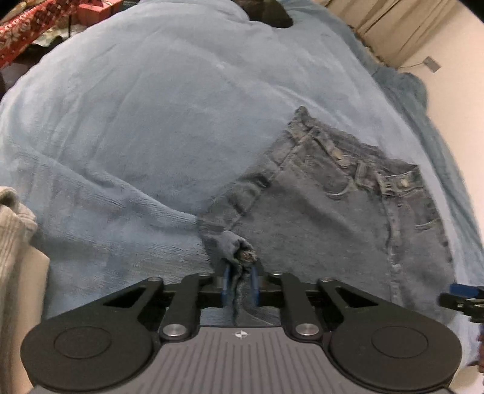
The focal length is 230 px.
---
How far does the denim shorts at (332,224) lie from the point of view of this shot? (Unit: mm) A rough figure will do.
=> 237
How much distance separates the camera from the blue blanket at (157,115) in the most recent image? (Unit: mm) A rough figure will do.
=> 248
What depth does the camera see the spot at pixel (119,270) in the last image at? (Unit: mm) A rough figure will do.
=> 153
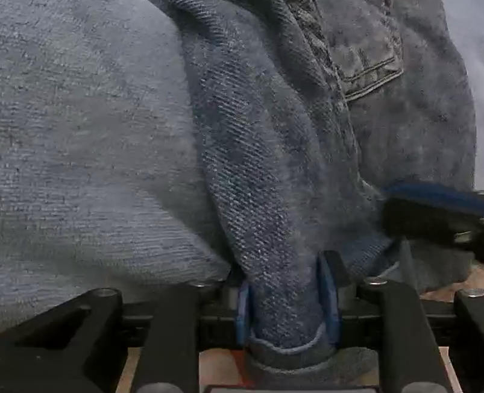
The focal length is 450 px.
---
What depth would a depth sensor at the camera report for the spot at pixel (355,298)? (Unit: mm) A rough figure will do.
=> 107
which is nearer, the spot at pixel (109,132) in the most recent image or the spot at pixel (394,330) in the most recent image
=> spot at pixel (394,330) in the most recent image
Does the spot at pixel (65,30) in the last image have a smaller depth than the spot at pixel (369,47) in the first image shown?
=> yep
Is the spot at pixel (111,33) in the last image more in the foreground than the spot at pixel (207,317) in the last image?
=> nope
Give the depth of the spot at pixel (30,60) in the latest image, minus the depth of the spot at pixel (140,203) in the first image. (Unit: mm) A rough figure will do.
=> -77
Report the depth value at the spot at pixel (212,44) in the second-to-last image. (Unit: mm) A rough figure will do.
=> 377
